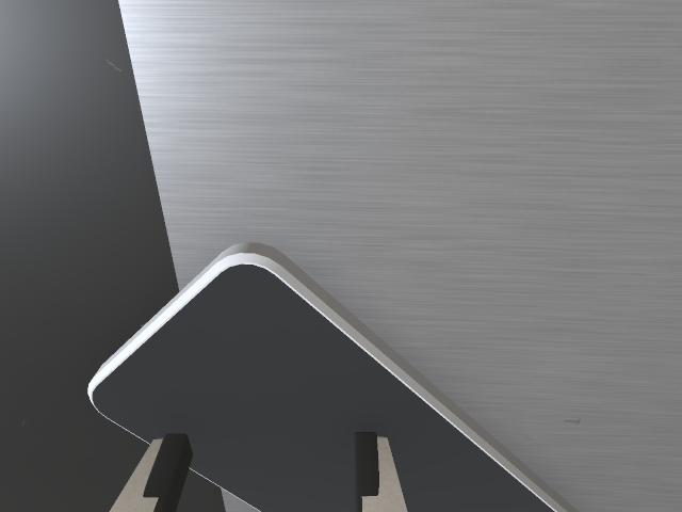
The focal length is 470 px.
From the camera, how far is the spot at pixel (x=131, y=172)?

10.5cm

From the camera, how far is the spot at pixel (x=13, y=280)?

12.2cm

From the camera, how far is the phone at (x=299, y=398)?

12.5cm

From the camera, how far is the spot at pixel (x=666, y=66)?

8.7cm

From the camera, how far is the spot at pixel (x=491, y=240)?

10.7cm

